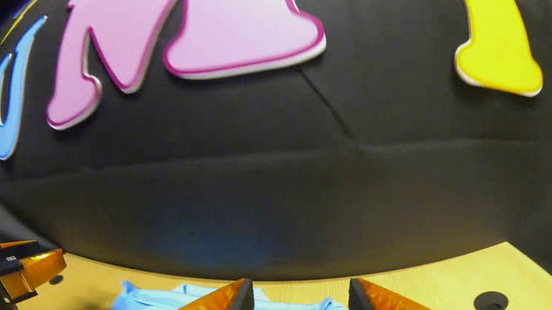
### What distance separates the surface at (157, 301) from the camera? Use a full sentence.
The estimated depth of the surface at (157, 301) from the camera is 28.2 cm.

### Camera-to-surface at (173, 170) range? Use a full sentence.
The surface at (173, 170) lies at roughly 23.5 cm from the camera.

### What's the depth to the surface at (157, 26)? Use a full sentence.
The camera sees the surface at (157, 26) at a depth of 18.8 cm.

